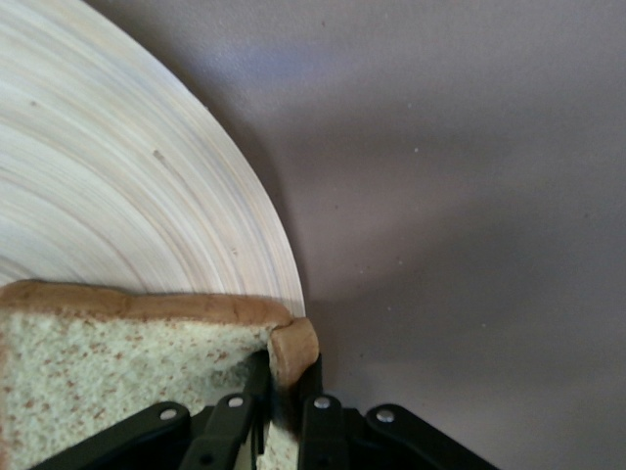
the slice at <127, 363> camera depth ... 141 millimetres
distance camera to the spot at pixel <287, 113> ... 142 millimetres
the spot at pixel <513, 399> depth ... 183 millimetres
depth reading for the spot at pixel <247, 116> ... 142 millimetres
